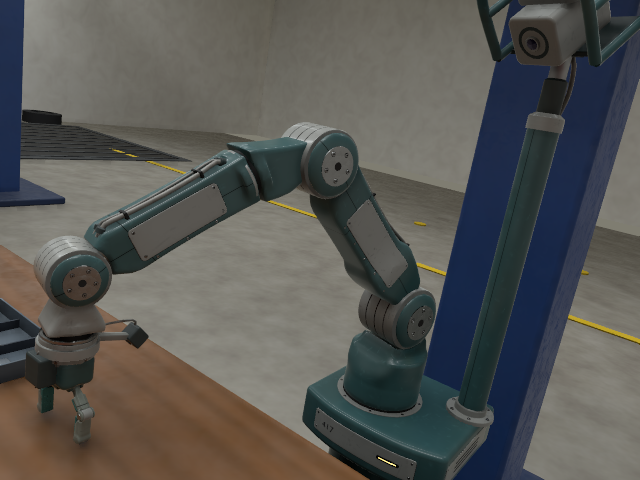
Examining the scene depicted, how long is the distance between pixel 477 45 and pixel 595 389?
33.763 feet

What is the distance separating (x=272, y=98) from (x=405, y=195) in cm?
762.4

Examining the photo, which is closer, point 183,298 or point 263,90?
point 183,298

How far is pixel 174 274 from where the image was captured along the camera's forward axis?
387.4cm

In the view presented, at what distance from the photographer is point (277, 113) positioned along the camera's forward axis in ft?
51.212

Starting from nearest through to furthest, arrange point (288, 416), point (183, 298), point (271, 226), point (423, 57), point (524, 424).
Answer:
point (524, 424), point (288, 416), point (183, 298), point (271, 226), point (423, 57)

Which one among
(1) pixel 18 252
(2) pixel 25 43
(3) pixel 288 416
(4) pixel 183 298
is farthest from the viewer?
(2) pixel 25 43

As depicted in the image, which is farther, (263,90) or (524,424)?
(263,90)

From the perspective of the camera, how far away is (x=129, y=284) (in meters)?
3.561

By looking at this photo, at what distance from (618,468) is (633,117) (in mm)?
9655

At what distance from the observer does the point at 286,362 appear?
2.885 m

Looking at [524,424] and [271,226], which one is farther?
[271,226]

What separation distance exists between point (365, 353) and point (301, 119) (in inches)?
572.59

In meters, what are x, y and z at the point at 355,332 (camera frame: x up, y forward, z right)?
(-0.578, 3.413, 0.222)

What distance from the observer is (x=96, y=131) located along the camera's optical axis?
10.678 m

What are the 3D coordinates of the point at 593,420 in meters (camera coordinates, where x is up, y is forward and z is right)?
(-0.934, 2.825, 1.415)

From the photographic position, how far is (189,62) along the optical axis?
44.698 feet

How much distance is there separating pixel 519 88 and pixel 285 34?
1471.8cm

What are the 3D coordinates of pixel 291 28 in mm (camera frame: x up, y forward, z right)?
(5806, 14994, -782)

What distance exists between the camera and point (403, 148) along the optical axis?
43.554 feet

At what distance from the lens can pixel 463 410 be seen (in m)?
1.016

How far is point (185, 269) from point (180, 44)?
10.786 metres

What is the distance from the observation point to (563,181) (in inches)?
56.84
